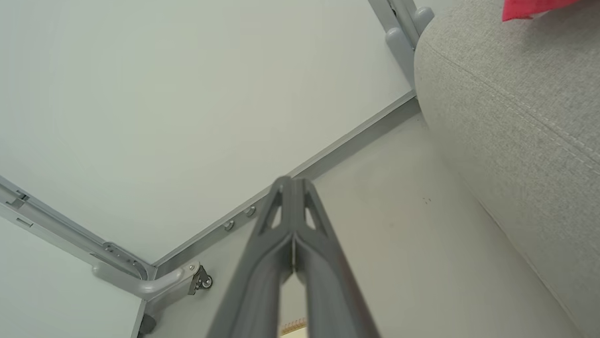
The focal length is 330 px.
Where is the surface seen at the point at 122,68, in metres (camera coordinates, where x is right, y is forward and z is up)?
(-0.363, 0.637, 0.206)

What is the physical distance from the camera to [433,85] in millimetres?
378

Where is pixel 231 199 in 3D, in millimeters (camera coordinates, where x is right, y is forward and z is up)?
(-183, 870, -84)

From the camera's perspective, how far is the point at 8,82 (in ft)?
2.019

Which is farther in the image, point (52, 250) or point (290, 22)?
point (52, 250)

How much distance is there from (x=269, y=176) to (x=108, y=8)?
505mm

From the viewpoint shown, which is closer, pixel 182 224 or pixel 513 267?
pixel 513 267

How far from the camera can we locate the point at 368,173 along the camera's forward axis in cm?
77.2

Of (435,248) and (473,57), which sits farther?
(435,248)

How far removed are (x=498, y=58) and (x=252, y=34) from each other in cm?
47.3

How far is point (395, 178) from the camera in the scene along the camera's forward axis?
0.713m

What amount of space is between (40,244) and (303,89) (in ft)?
2.306

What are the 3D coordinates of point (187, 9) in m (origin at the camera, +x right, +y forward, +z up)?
(-0.213, 0.593, 0.303)

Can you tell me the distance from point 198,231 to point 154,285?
18.1 centimetres

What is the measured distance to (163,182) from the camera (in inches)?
31.91

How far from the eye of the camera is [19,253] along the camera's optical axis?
662 millimetres

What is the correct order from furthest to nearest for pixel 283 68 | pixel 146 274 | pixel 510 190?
pixel 146 274 > pixel 283 68 > pixel 510 190

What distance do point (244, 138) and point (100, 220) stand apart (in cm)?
47.2

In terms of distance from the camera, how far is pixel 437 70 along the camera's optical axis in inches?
14.44

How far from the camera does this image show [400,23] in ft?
2.183

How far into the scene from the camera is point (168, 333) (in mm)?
842

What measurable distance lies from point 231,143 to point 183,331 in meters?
0.495

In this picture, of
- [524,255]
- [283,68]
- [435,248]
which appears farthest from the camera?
[283,68]
